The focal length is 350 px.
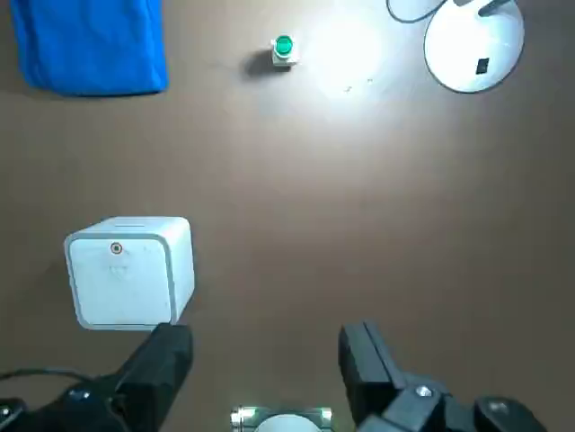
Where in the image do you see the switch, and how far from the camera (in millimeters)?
[483, 66], 507 millimeters

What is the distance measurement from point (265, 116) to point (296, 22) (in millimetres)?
141

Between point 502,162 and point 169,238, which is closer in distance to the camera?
point 169,238

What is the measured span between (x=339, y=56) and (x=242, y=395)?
63.4cm

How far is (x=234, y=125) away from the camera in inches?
21.49

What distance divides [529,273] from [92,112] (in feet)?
2.551

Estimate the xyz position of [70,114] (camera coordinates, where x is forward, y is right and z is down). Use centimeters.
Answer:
(54.5, -34.8, -16.6)

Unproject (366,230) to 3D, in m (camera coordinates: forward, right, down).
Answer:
(0.587, 0.128, 0.019)

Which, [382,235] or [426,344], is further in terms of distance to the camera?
[426,344]

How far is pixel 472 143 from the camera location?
0.547m

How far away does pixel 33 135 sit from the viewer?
0.554m

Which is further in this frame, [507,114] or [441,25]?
[507,114]

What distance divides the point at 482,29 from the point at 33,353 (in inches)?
37.31

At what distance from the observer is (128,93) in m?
0.520

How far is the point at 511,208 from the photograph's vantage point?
57.3 centimetres

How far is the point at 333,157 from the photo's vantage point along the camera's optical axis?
1.826 feet

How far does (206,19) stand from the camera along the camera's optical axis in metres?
0.507

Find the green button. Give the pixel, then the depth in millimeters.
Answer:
(283, 45), 445 millimeters

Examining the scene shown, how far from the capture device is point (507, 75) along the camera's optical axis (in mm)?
517
